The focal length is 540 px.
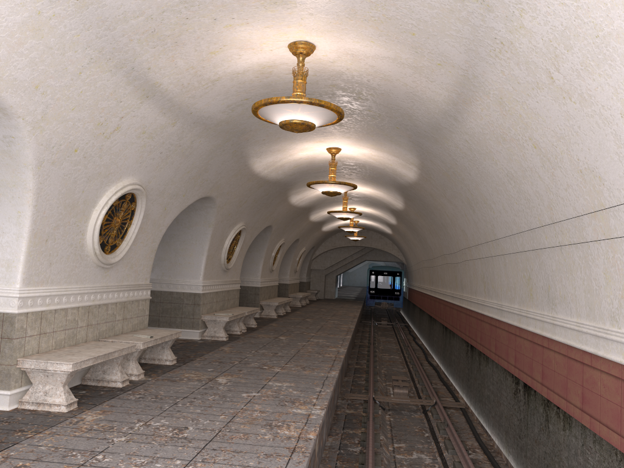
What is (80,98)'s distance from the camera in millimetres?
5195

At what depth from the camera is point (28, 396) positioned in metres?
5.57

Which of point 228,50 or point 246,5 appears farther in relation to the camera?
point 228,50

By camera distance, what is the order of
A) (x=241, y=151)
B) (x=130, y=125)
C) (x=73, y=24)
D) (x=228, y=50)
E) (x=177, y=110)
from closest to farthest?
(x=73, y=24)
(x=228, y=50)
(x=130, y=125)
(x=177, y=110)
(x=241, y=151)

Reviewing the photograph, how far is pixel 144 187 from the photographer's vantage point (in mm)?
7402

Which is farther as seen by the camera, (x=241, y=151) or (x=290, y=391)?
(x=241, y=151)

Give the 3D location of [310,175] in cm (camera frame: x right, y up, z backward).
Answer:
(-4, 142, -1320)

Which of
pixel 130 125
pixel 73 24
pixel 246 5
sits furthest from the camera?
pixel 130 125

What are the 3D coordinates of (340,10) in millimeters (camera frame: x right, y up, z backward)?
(267, 2066, -4984)

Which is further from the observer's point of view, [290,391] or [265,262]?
[265,262]

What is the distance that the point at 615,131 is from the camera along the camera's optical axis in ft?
12.0

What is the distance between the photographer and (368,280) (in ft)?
105

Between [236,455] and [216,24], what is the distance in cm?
395

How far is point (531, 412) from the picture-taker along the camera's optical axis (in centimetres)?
688

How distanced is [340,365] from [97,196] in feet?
15.8

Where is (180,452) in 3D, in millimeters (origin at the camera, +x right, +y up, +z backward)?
(-1095, -1822, -4508)

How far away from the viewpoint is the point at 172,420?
5.41 metres

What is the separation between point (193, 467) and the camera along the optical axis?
4.20m

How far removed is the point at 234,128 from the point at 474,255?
16.4ft

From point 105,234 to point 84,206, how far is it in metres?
0.75

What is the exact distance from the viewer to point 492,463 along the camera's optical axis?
755 cm

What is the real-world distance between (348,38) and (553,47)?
236cm

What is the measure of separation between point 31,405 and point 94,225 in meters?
2.17
